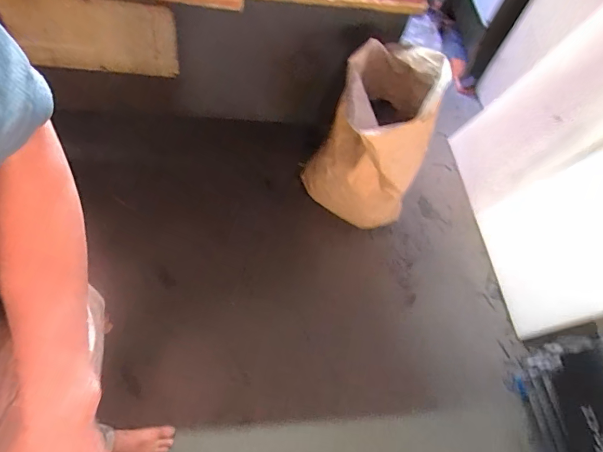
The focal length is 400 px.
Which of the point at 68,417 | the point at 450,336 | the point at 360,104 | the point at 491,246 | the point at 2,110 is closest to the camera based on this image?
the point at 2,110

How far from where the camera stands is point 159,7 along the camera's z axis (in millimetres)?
1155

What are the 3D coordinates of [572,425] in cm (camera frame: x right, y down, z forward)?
(74.3, 54.6, 110.1)

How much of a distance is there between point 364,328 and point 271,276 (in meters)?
0.386

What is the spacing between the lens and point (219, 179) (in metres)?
1.631

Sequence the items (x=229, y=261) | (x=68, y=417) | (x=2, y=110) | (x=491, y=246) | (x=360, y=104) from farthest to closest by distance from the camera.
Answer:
(x=491, y=246) > (x=229, y=261) > (x=360, y=104) > (x=68, y=417) > (x=2, y=110)

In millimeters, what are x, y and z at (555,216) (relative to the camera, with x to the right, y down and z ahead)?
(1007, -36, 1593)

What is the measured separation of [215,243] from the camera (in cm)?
157.3

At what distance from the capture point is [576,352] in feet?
3.414

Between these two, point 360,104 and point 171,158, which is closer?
point 360,104

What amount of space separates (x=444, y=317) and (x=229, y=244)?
84.3 cm

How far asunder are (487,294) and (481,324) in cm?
13.2

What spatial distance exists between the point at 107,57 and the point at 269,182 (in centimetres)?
69.7

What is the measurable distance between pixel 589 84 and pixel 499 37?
0.893m

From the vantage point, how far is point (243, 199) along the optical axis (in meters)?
1.641

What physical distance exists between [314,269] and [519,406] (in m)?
0.804

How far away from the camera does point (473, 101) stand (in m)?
2.136

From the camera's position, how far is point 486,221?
170.2 cm

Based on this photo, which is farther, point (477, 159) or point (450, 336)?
point (477, 159)

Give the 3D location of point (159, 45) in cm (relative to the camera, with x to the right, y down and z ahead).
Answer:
(-45.1, -57.1, 127.3)

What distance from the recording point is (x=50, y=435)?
29.7 centimetres

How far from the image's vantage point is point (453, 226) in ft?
5.439
